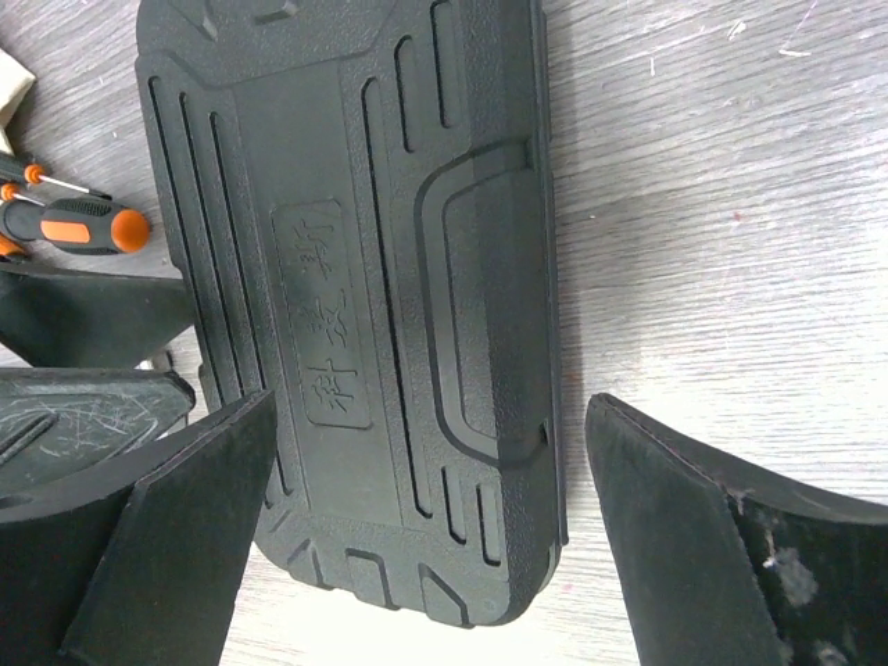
Right now, the orange-and-black screwdriver located at (20, 172) is 311 mm from the gripper tips.
In the photo, the large screwdriver located at (88, 225) is found to the left of the gripper.
The forward distance from the fingertips along the gripper's pointing direction to the large screwdriver located at (88, 225) is 144 mm.
